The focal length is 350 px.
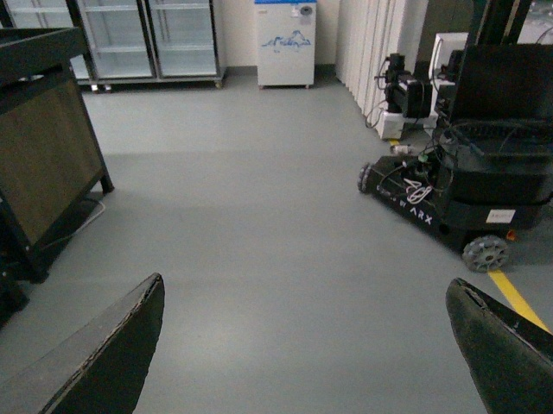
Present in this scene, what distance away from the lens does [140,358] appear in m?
0.086

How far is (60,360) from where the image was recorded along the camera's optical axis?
0.217ft

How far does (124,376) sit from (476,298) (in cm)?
8.8

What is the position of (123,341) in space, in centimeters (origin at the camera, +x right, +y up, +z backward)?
(-3.5, -2.9, -7.7)

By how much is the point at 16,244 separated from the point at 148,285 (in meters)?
1.212

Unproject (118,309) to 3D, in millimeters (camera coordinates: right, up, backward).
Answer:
(-37, -23, -81)

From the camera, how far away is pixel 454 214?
1.035 metres

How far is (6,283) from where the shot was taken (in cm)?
100.0

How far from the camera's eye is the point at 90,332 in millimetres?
74

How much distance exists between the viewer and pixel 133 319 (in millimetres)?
81

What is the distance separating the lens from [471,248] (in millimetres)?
1092

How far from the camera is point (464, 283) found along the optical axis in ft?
0.307

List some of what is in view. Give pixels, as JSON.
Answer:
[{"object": "dark wooden stand", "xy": [43, 147]}]
